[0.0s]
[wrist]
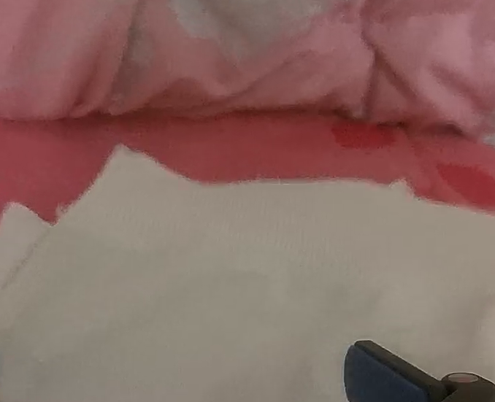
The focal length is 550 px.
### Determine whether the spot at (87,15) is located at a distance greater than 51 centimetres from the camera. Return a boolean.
false

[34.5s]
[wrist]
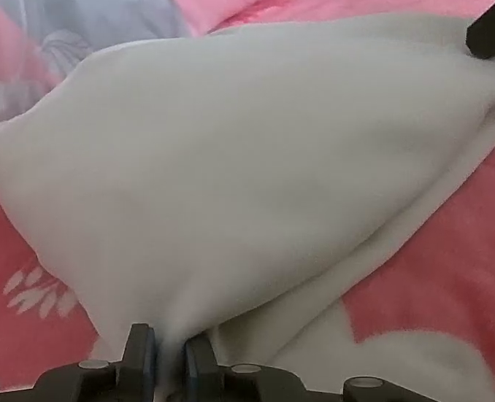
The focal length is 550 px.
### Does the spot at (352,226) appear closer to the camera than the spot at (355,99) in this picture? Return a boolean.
true

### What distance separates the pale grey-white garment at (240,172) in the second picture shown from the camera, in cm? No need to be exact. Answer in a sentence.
Judging by eye, the pale grey-white garment at (240,172) in the second picture shown is 19 centimetres from the camera.

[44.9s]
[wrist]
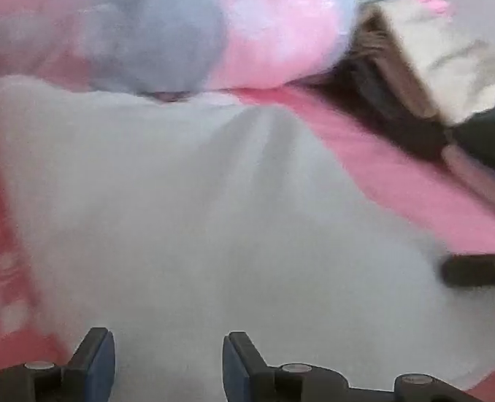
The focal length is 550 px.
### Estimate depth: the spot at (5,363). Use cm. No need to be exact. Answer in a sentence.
The camera is separated from the spot at (5,363) by 18 centimetres.

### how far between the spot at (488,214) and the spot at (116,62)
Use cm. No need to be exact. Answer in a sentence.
The real-world distance between the spot at (488,214) and the spot at (116,62) is approximately 40 centimetres.

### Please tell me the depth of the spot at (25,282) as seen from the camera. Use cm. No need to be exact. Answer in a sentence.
The distance from the camera to the spot at (25,282) is 22 centimetres.

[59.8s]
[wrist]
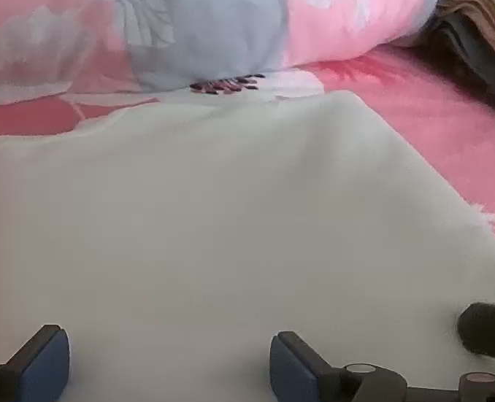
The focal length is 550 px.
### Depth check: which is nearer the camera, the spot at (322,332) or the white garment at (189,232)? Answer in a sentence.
Between the spot at (322,332) and the white garment at (189,232), the one more in the foreground is the spot at (322,332).

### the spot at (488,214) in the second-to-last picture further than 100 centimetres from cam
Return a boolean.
false

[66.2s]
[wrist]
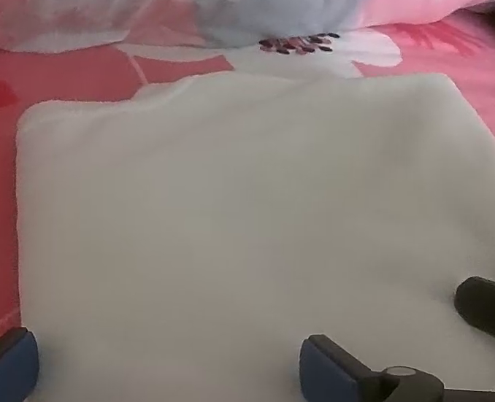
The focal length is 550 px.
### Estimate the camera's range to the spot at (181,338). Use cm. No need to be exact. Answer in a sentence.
In this image, the depth of the spot at (181,338) is roughly 16 centimetres.

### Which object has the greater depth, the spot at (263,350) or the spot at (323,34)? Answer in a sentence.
Checking the spot at (263,350) against the spot at (323,34), the farther from the camera turns out to be the spot at (323,34).

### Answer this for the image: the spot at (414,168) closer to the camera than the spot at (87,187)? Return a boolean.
false

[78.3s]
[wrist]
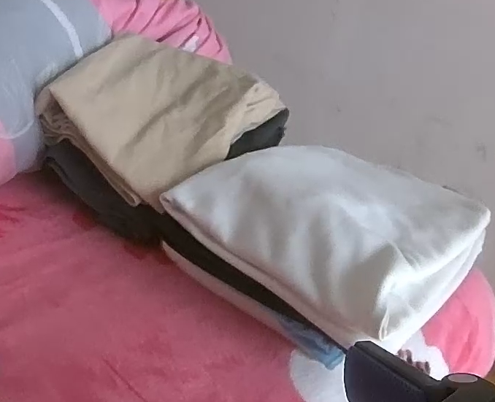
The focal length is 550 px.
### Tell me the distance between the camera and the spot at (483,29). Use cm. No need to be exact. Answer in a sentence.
The distance between the lens and the spot at (483,29) is 118 centimetres.

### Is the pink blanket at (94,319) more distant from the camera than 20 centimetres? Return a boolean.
true

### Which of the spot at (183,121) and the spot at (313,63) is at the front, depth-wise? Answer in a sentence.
For the spot at (183,121) versus the spot at (313,63), closer to the camera is the spot at (183,121).

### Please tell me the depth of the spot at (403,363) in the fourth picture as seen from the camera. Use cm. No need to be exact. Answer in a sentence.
Looking through the camera, the spot at (403,363) in the fourth picture is about 17 centimetres away.

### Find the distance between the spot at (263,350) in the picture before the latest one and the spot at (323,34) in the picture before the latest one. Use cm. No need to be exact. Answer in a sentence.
The real-world distance between the spot at (263,350) in the picture before the latest one and the spot at (323,34) in the picture before the latest one is approximately 34 centimetres.

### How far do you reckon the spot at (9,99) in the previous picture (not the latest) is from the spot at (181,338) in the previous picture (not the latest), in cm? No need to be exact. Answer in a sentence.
The Euclidean distance from the spot at (9,99) in the previous picture (not the latest) to the spot at (181,338) in the previous picture (not the latest) measures 20 centimetres.

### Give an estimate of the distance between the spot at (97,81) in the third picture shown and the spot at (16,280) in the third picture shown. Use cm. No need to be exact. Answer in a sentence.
Measured in 3D, the distance from the spot at (97,81) in the third picture shown to the spot at (16,280) in the third picture shown is 29 centimetres.

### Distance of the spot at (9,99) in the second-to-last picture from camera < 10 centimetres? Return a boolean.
false

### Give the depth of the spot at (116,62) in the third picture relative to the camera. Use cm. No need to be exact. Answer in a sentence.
The camera is separated from the spot at (116,62) in the third picture by 46 centimetres.

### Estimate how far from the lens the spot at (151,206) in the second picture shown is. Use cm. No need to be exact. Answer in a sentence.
From the lens, the spot at (151,206) in the second picture shown is about 18 centimetres away.

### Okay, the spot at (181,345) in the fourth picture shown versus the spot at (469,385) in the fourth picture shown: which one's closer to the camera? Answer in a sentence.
Checking the spot at (181,345) in the fourth picture shown against the spot at (469,385) in the fourth picture shown, the one with less depth is the spot at (469,385) in the fourth picture shown.

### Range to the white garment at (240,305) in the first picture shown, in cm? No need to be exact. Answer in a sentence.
Looking through the camera, the white garment at (240,305) in the first picture shown is about 18 centimetres away.

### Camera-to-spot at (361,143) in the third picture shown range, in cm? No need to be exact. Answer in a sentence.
From where the picture was taken, the spot at (361,143) in the third picture shown is about 62 centimetres away.

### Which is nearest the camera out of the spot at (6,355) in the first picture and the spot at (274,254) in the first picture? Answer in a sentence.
Of the spot at (274,254) in the first picture and the spot at (6,355) in the first picture, the one nearer the lens is the spot at (6,355) in the first picture.

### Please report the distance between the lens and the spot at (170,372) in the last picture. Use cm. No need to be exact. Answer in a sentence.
The depth of the spot at (170,372) in the last picture is 41 centimetres.

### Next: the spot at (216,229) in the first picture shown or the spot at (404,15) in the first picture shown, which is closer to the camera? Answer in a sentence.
The spot at (216,229) in the first picture shown and the spot at (404,15) in the first picture shown differ in depth, and the closer of them is the spot at (216,229) in the first picture shown.

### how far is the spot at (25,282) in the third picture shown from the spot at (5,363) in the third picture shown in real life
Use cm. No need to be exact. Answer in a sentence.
The distance of the spot at (5,363) in the third picture shown from the spot at (25,282) in the third picture shown is about 5 centimetres.

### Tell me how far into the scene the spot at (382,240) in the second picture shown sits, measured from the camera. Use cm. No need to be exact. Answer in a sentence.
The photo places the spot at (382,240) in the second picture shown at a depth of 19 centimetres.

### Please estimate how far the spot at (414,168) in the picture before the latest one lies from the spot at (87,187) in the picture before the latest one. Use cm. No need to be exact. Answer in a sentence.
As the crow flies, the spot at (414,168) in the picture before the latest one to the spot at (87,187) in the picture before the latest one is 15 centimetres.

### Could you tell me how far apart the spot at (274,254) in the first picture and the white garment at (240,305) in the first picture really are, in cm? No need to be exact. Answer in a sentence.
The direct distance between the spot at (274,254) in the first picture and the white garment at (240,305) in the first picture works out to 3 centimetres.

